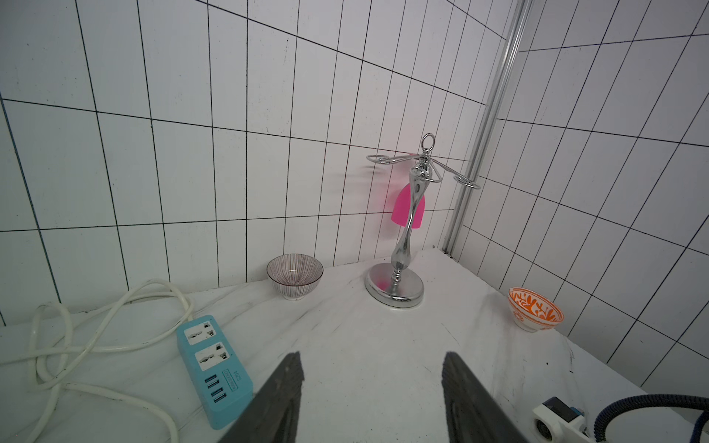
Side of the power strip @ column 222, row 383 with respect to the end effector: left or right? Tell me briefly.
Left.
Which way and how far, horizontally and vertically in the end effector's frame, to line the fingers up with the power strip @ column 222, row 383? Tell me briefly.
You'd move 17.8 centimetres to the left and 21.5 centimetres down.
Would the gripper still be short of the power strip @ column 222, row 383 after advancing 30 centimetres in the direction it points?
no
